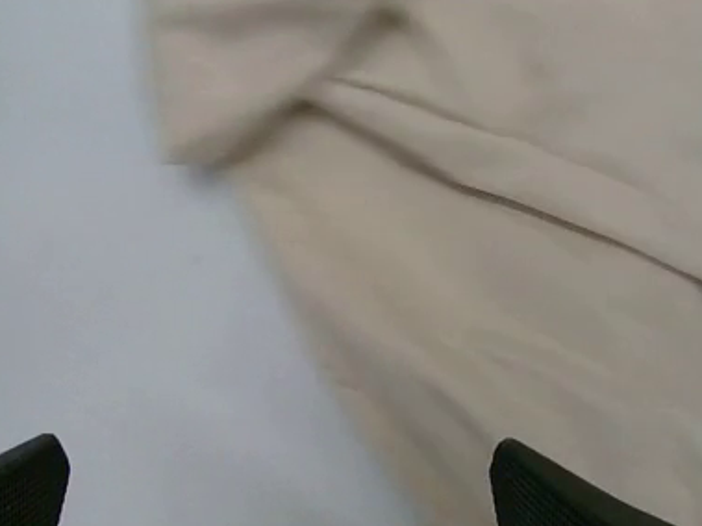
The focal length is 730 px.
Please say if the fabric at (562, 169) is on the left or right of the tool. Right.
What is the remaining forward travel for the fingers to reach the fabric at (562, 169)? 20.6 cm ahead.
